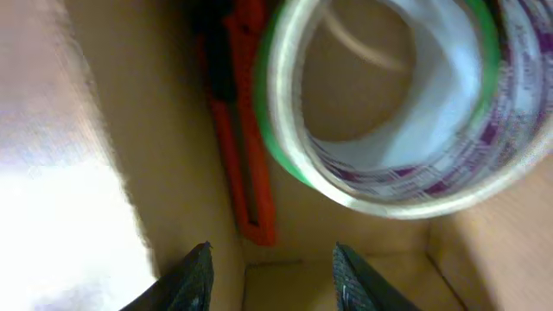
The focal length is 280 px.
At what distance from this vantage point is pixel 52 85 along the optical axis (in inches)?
6.08

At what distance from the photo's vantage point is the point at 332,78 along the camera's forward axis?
15.4 centimetres

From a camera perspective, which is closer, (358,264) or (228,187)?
(358,264)

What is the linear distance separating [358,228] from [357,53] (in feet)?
0.381

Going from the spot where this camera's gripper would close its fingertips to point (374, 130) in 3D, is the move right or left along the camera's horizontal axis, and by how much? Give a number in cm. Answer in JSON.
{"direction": "right", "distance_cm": 5.9}

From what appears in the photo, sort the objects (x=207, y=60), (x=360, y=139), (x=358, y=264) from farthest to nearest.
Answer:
(x=360, y=139)
(x=207, y=60)
(x=358, y=264)

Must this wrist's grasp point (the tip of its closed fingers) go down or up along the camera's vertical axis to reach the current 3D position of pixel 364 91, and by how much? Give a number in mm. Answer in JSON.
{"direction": "up", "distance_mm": 70}

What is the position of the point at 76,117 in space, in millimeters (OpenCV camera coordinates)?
(-115, -22, 162)

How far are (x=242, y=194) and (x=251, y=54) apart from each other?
0.280 ft

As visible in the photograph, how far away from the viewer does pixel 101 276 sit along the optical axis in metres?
0.214

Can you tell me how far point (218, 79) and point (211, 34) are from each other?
2.1 cm

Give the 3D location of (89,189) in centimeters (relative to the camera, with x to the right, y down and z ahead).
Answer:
(-12.1, 2.3, 18.2)

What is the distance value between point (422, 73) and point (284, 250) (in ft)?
0.468

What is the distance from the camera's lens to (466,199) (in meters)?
0.095

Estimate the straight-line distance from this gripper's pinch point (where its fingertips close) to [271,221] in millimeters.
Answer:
88

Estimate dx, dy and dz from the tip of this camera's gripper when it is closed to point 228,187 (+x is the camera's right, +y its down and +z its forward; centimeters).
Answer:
(-2.8, -1.4, 8.0)

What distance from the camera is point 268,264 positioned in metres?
0.203

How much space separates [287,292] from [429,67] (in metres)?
0.159

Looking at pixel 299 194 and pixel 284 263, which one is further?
pixel 284 263

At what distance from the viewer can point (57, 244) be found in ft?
0.660

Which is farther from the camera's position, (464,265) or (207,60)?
(464,265)

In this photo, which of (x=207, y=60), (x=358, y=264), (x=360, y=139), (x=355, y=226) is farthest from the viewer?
(x=355, y=226)

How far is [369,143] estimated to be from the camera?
158 millimetres

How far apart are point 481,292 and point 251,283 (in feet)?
0.448

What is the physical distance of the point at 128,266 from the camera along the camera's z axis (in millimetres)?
210

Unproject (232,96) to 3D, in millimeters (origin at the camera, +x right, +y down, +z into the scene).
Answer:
(-22, -30, 144)

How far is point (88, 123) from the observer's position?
16.4cm
